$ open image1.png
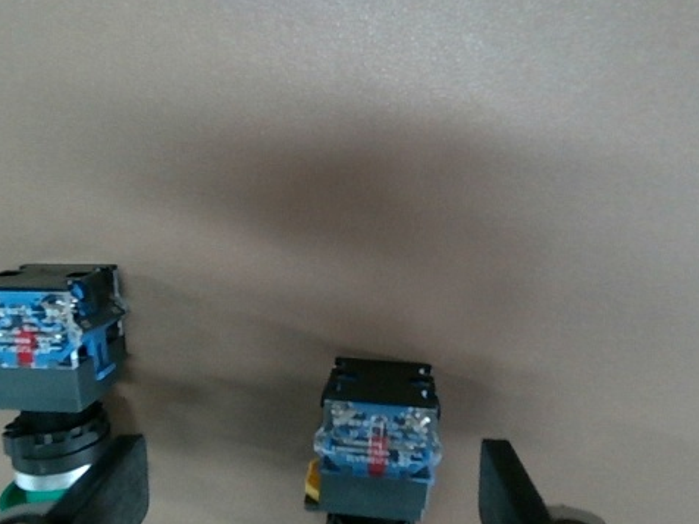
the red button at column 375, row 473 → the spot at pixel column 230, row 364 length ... 60 millimeters.
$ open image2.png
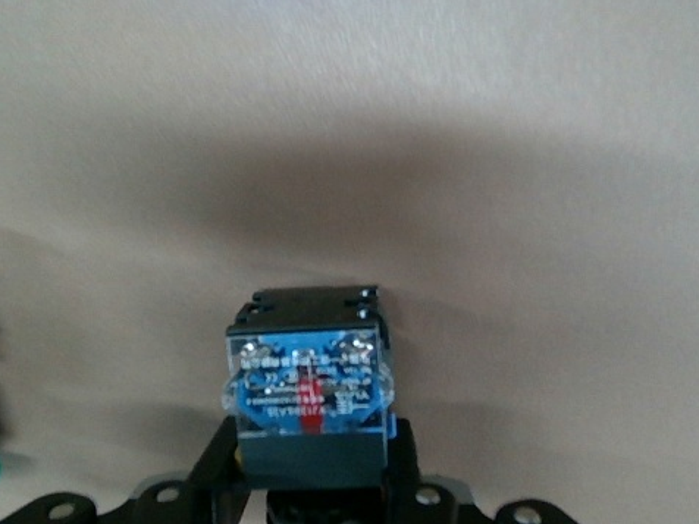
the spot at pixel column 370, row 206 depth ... 144 millimeters.
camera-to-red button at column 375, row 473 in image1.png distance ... 169 millimeters.
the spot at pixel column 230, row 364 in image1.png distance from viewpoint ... 193 millimeters.
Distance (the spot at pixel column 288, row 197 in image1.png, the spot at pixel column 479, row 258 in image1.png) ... 62 millimeters.
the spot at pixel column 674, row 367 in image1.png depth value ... 182 millimeters.
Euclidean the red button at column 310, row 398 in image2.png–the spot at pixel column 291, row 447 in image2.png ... 12 millimeters.
